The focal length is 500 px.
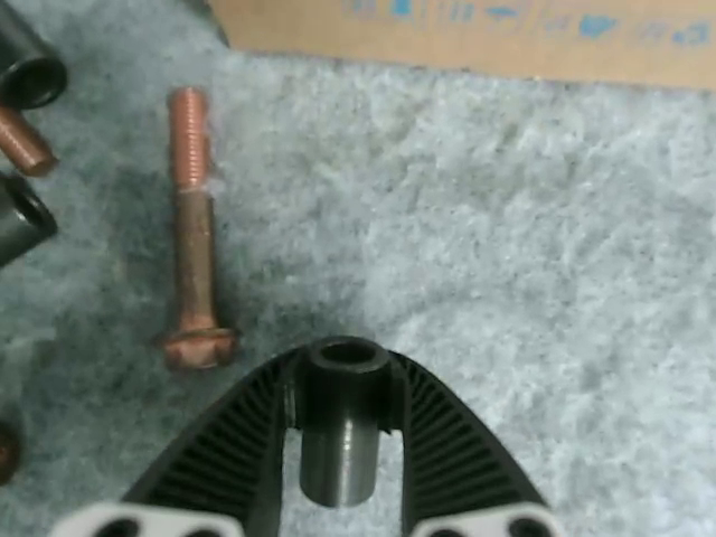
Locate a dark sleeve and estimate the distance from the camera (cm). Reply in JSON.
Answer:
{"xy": [341, 442], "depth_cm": 10.5}

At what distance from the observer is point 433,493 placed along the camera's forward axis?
0.080 meters

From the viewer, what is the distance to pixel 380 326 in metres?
0.133

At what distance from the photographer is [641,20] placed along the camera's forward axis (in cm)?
11.1

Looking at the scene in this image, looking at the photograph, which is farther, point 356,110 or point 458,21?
point 356,110

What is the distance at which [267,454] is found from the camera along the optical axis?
88 mm

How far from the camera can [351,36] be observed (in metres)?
0.128

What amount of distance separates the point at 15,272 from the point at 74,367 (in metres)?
0.030

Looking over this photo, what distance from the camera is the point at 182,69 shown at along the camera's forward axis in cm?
14.1

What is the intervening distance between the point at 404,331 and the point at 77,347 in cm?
8.5

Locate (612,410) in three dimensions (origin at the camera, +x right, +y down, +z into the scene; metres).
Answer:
(0.062, 0.037, 0.132)

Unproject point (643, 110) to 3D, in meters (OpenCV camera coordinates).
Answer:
(0.076, -0.044, 0.142)

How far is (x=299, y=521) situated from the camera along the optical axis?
12.8 centimetres

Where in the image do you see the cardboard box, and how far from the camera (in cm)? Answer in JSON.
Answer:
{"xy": [470, 34], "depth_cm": 12.2}

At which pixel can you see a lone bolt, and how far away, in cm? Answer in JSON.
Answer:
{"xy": [196, 224], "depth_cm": 12.9}

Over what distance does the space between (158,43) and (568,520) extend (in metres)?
0.169

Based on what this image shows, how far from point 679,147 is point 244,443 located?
136mm

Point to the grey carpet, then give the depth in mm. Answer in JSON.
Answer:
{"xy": [537, 224], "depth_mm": 137}

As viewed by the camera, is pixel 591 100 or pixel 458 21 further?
pixel 591 100

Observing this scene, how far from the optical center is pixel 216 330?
0.412 ft
